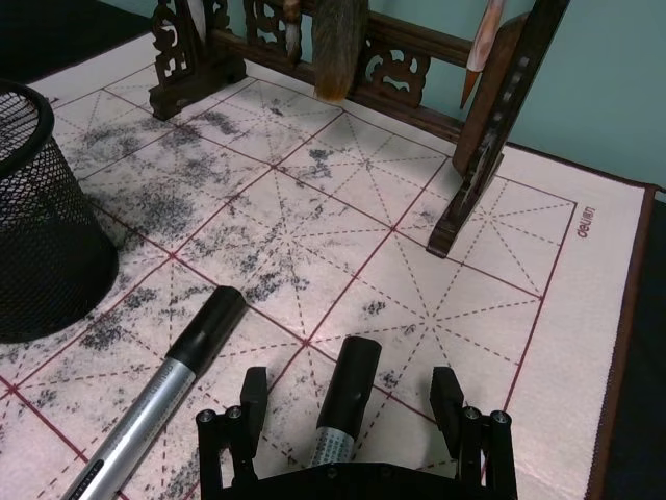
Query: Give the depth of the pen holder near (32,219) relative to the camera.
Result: 0.173 m
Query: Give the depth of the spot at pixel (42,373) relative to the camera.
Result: 0.197 m
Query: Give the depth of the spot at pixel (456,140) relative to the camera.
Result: 0.251 m
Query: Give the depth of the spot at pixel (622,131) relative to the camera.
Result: 0.301 m
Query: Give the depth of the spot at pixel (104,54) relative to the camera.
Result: 0.406 m
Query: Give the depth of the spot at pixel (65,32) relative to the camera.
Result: 0.434 m
